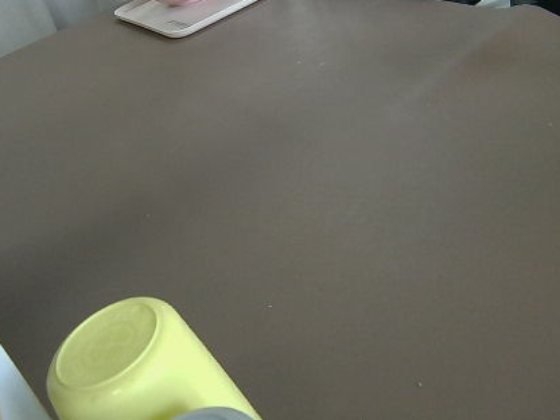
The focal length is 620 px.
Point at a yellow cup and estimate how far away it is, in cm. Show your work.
Position in the image: (131, 368)
Edge pixels: (52, 403), (216, 361)
Apparent size = √((216 − 52)² + (403 − 361)²) = 169 px
True size ≈ 6.1 cm
Depth = focal length × true size ÷ apparent size = 620 × 6.1 ÷ 169 = 22.4 cm
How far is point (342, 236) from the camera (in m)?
0.50
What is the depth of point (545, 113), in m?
0.56
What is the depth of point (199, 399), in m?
0.22
